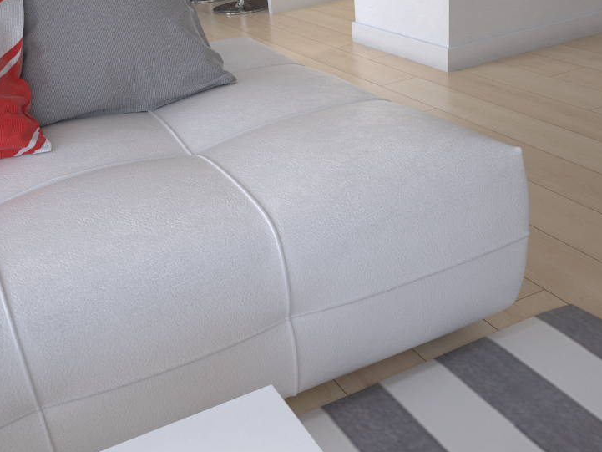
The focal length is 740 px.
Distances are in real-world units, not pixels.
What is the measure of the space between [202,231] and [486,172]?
515 millimetres

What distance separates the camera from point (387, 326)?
4.32 ft

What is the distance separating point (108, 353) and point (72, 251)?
0.54 ft

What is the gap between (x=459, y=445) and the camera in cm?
124

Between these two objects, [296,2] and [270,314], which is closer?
[270,314]

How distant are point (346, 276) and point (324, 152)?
0.78ft

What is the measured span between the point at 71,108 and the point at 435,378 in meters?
0.94

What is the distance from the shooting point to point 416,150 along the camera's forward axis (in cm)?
131

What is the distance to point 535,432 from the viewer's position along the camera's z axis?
49.5 inches

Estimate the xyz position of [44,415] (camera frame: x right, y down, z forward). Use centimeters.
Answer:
(-38, 28, 108)

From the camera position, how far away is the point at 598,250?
178 cm

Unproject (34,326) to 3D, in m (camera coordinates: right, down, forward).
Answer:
(-0.37, 0.14, 1.02)

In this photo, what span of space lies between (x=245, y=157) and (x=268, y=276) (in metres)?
0.29

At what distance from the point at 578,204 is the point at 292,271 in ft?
3.63

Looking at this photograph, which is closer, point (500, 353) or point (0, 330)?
point (0, 330)

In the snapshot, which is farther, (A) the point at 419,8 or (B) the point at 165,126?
(A) the point at 419,8

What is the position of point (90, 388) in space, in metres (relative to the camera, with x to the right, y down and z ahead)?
(-0.31, 0.24, 1.09)

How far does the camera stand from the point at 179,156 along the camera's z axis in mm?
1462

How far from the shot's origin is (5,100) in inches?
56.3

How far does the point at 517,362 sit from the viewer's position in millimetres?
1420

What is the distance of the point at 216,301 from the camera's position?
44.5 inches

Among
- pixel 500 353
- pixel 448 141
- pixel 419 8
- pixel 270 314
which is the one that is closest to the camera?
pixel 270 314

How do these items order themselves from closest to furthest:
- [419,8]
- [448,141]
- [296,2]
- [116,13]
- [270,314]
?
[270,314] → [448,141] → [116,13] → [419,8] → [296,2]
